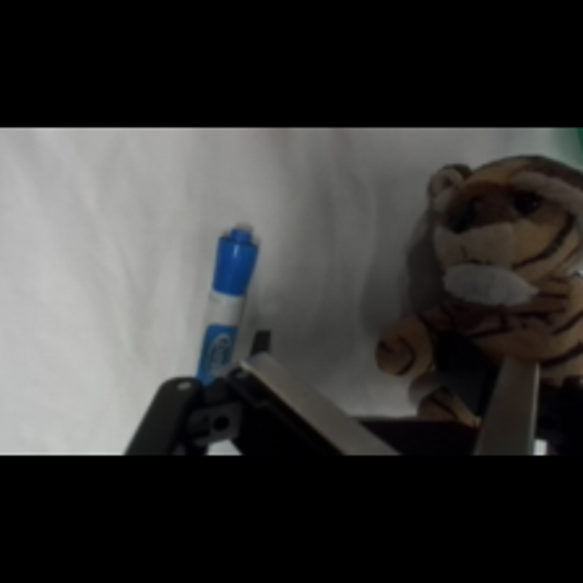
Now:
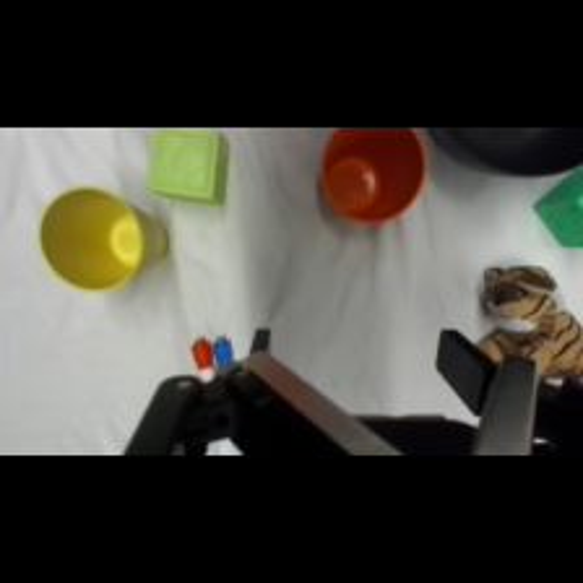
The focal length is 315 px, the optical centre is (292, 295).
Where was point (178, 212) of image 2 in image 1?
out of view
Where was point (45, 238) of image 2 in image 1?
out of view
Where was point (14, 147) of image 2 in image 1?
out of view
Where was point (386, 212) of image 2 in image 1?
out of view
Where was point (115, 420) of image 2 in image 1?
out of view
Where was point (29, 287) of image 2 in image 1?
out of view
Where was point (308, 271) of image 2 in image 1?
out of view
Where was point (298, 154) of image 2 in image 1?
out of view
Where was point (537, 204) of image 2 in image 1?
out of view
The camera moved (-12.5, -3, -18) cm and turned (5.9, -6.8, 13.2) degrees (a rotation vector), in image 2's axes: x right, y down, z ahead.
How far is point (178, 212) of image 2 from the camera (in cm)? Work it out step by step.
Match in image 1: out of view, so can't triangulate
Depth ≈ 31.5 cm
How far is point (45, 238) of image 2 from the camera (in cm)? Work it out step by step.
Match in image 1: out of view, so can't triangulate
Depth ≈ 24.6 cm
